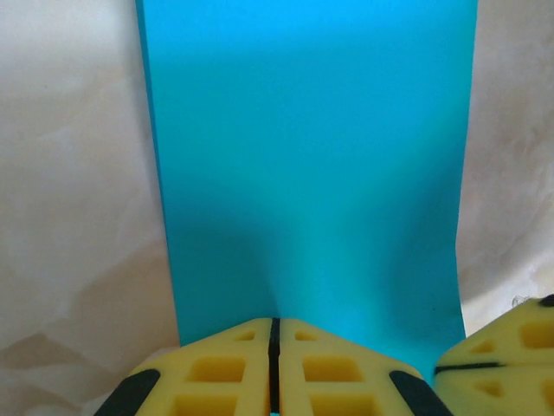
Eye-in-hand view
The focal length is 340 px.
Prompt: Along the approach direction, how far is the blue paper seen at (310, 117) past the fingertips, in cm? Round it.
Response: Around 2 centimeters to go.

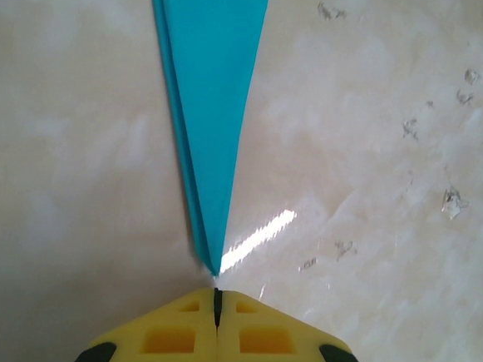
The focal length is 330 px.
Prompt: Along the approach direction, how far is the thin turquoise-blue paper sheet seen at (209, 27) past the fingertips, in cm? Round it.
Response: Around 3 centimeters to go.

